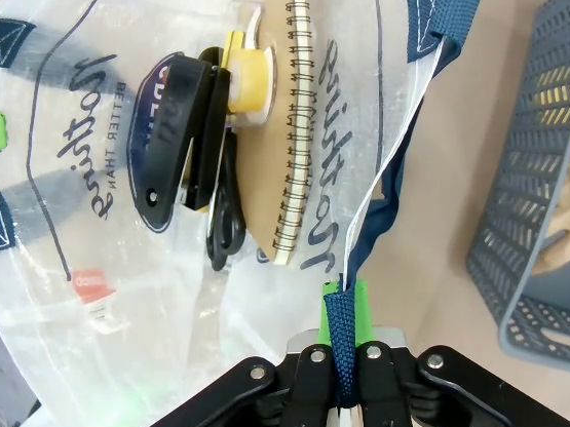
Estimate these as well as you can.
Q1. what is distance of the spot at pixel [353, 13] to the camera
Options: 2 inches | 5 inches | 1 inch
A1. 5 inches

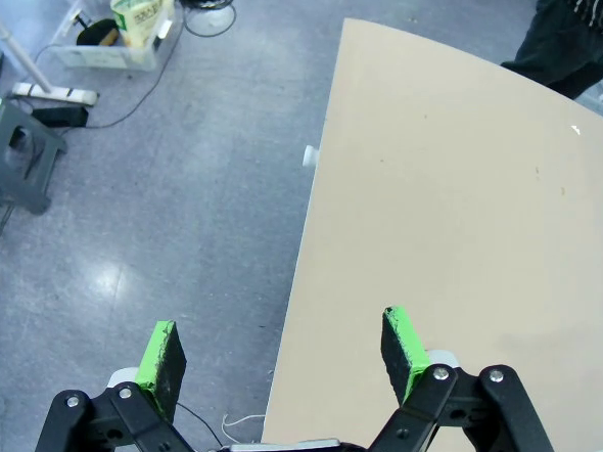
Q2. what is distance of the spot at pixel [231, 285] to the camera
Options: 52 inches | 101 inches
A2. 52 inches

